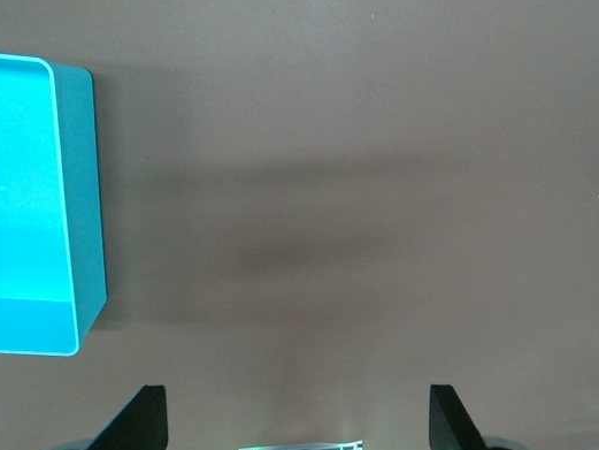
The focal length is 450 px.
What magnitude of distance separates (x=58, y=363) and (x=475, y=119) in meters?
0.66

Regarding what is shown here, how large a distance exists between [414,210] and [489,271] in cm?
14.2

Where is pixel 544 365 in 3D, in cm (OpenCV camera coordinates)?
(37.1, 21.3, 64.9)

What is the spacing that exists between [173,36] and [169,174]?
0.522 ft

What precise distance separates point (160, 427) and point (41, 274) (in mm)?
538

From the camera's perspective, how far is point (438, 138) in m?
0.54

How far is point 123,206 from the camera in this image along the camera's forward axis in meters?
0.57

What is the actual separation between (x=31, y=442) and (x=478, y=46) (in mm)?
841

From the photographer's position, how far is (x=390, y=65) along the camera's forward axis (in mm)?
511

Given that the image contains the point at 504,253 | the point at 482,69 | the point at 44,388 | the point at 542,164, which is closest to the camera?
the point at 482,69

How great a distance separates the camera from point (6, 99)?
53.1cm

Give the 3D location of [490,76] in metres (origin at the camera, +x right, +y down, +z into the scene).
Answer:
(0.227, -0.176, 0.513)

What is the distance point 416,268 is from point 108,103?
17.17 inches

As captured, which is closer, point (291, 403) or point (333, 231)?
point (333, 231)

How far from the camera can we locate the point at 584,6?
485 millimetres

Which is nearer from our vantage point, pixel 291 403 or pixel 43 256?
pixel 43 256

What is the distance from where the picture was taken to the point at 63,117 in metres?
0.45

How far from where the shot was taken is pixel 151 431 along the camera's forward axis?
141 millimetres

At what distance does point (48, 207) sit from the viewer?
0.57 m

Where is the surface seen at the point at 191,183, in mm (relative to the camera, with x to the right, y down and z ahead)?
(-133, -51, 561)

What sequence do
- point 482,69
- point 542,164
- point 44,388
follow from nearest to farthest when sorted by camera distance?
point 482,69
point 542,164
point 44,388

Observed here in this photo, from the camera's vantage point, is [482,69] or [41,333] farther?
[41,333]

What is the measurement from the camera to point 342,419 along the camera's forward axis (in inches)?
26.97
